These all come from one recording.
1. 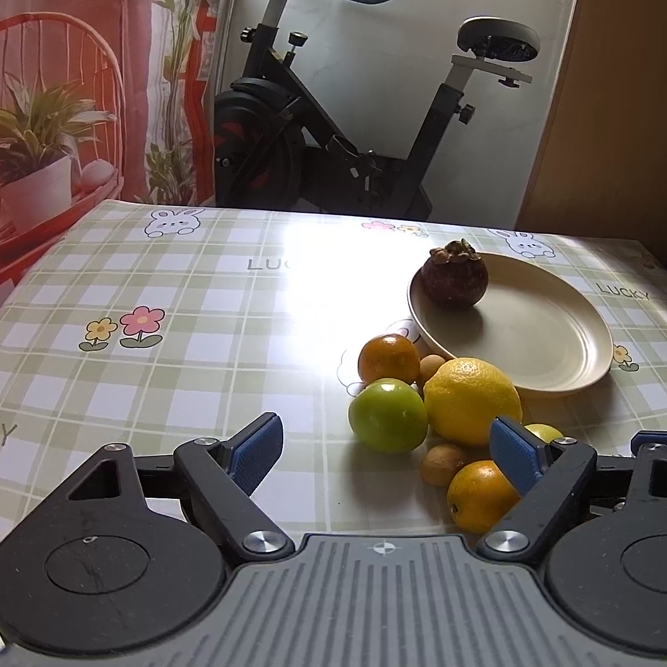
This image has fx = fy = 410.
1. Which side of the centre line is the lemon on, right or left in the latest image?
right
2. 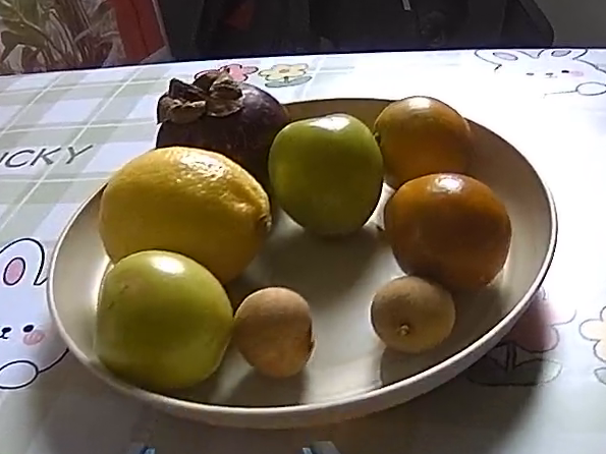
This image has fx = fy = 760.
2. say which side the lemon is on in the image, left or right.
left
